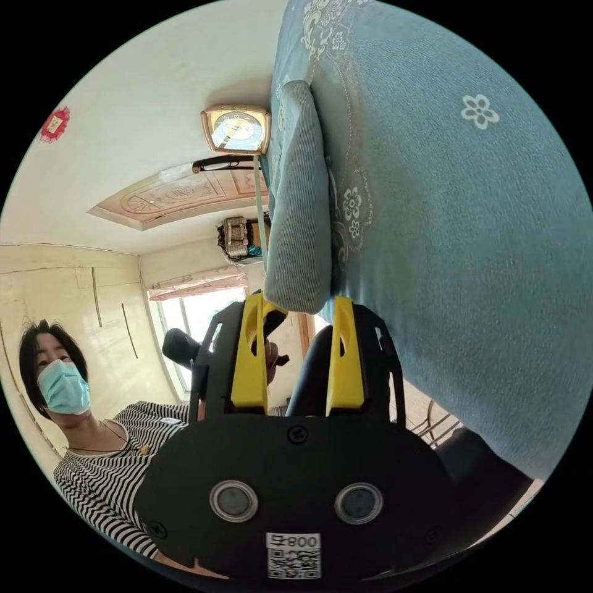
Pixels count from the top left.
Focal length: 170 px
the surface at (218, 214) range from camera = 2044 millimeters
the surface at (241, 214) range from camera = 2222 millimeters
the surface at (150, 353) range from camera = 2970 millimeters
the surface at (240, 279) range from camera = 3194 millimeters
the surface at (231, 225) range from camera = 2263 millimeters
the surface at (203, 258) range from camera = 3022 millimeters
